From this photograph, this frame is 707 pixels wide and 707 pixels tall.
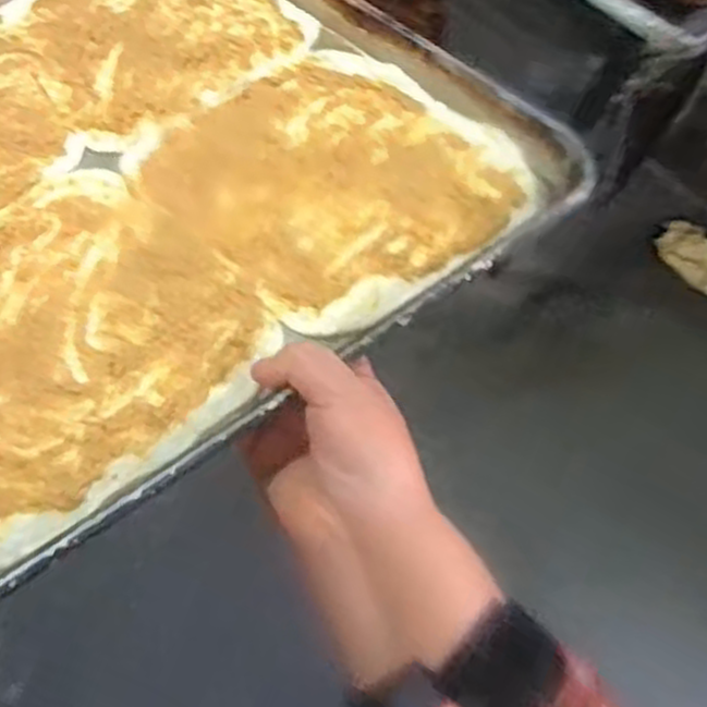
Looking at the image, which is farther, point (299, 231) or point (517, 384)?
point (517, 384)

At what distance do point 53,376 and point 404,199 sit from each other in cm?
22.5

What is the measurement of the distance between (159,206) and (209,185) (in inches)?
1.30

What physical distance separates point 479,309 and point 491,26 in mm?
593

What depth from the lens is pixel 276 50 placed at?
56.9cm

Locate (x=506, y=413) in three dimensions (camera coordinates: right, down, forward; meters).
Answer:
(0.295, 0.113, 1.931)

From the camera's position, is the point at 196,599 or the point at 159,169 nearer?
the point at 159,169

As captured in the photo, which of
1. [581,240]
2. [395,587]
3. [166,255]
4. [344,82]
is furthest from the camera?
[581,240]

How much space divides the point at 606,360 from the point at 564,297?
0.15 m

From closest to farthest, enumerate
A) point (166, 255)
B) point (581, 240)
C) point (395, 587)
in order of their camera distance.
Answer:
point (395, 587), point (166, 255), point (581, 240)

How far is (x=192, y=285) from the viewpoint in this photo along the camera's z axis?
1.478 ft

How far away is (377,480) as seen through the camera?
14.81 inches

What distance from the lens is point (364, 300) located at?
18.17 inches

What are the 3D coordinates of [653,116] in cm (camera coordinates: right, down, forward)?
(53.3, -44.6, 171.6)

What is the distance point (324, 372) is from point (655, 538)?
1.82 m

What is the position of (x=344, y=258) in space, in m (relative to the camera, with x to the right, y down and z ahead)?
(-0.007, -0.052, 0.475)

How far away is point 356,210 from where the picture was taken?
498mm

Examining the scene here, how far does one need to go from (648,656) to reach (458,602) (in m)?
1.88

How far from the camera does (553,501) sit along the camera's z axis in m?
2.01

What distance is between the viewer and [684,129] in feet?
5.86

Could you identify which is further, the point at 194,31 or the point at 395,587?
the point at 194,31

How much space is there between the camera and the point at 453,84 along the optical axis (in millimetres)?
549

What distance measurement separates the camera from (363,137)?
1.759ft
